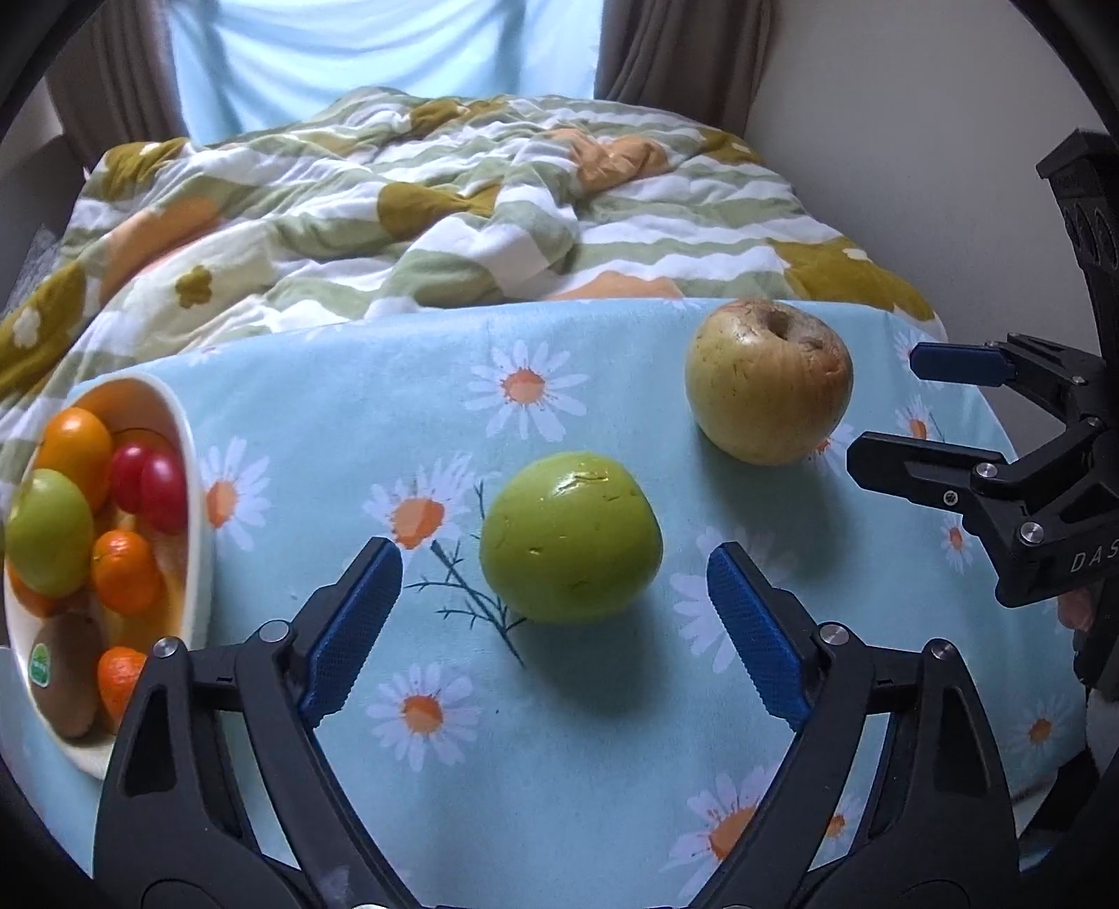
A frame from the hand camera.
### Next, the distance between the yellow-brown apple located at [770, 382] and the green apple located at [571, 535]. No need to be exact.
Roughly 9 centimeters in a straight line.

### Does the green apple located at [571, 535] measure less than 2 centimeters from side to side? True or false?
False.

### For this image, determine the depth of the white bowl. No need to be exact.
Around 11 centimeters.

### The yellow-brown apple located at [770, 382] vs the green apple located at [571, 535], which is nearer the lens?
The green apple is in front.

